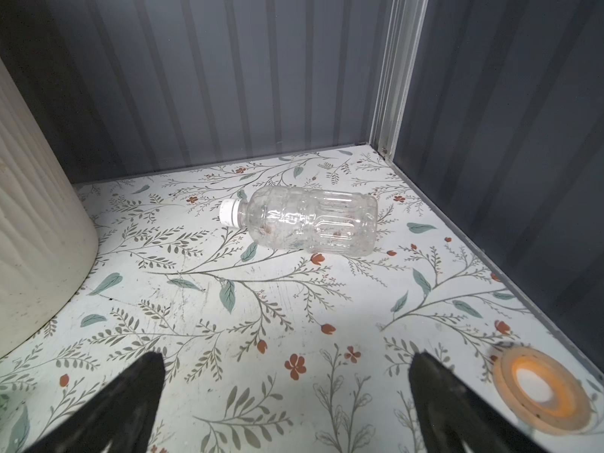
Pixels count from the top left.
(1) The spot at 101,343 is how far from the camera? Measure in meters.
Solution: Looks like 0.210 meters.
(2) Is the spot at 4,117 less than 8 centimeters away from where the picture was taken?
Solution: No
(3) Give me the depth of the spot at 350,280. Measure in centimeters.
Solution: Its depth is about 25.7 centimeters.
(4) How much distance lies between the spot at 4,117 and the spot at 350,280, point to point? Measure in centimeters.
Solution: The distance is about 30.9 centimeters.
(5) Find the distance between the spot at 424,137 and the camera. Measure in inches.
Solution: It's roughly 16.2 inches from the lens.
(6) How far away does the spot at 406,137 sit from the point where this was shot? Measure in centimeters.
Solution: 45.6 centimeters, roughly.
